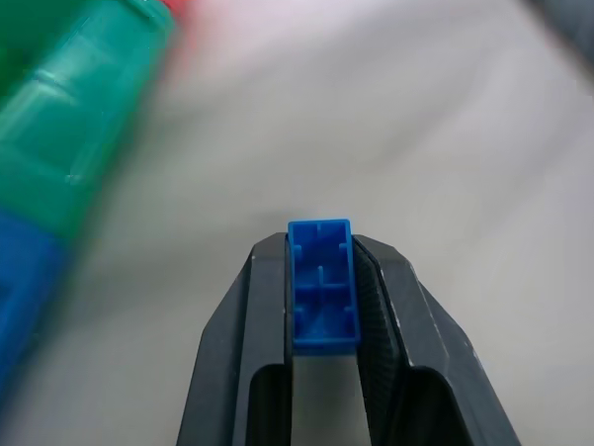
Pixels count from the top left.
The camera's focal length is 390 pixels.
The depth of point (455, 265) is 11.8 cm.
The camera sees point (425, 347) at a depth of 6.0 cm.
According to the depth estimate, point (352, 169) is 14.9 cm from the camera.
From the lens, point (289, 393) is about 6.2 cm away.
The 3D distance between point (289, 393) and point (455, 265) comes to 7.5 cm.
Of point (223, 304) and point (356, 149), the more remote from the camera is point (356, 149).
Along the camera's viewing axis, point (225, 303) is 6.8 cm out.
